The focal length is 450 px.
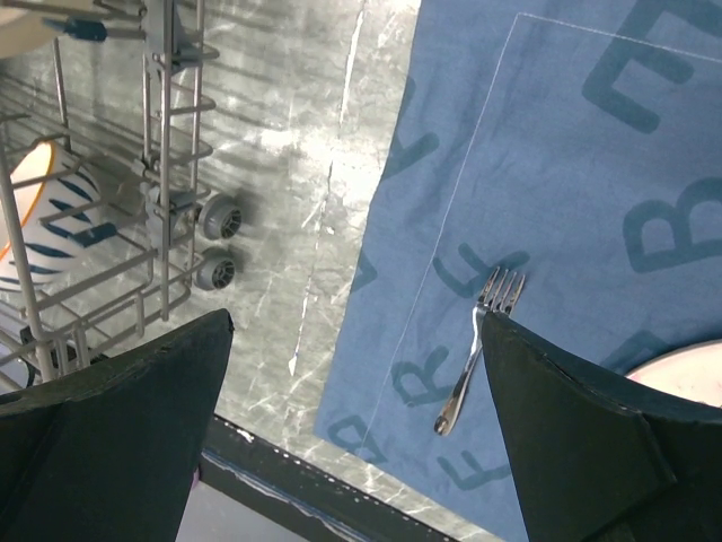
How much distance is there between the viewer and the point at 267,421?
439 millimetres

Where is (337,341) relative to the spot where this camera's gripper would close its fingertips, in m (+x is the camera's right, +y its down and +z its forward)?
(-0.020, 0.040, 0.206)

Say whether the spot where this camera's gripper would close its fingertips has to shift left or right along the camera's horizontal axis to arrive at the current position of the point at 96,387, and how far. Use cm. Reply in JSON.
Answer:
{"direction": "left", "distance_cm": 4.7}

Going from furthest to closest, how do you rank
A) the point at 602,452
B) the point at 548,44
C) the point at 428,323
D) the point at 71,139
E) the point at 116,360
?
the point at 71,139 → the point at 428,323 → the point at 548,44 → the point at 116,360 → the point at 602,452

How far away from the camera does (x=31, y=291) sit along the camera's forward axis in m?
0.200

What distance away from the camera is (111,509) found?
84 millimetres

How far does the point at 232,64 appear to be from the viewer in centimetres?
29.2

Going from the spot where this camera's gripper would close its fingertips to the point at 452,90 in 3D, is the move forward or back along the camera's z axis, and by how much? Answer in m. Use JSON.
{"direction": "forward", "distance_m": 0.096}

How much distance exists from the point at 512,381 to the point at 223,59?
27.9cm

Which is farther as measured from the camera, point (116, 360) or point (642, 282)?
point (642, 282)

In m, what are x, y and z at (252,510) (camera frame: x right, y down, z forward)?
(-0.137, 0.283, 0.513)

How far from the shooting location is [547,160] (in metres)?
0.243

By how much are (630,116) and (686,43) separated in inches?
1.44

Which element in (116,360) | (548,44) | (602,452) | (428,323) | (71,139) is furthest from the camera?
(71,139)

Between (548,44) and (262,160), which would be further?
(262,160)

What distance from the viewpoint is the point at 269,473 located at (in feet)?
1.551

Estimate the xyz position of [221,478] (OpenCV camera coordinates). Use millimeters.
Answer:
(-170, 241, 505)

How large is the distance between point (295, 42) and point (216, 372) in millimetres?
217

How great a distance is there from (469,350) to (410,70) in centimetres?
18.7

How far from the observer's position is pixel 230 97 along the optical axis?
0.303m

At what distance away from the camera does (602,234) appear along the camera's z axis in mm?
247

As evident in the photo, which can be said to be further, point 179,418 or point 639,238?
point 639,238

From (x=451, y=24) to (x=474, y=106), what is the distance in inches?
1.72

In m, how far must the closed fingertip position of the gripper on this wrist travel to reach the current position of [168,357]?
0.061

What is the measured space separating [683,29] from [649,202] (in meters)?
0.081

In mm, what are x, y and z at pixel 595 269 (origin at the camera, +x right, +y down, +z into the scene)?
(131, 0, 256)

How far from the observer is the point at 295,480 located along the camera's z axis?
461mm
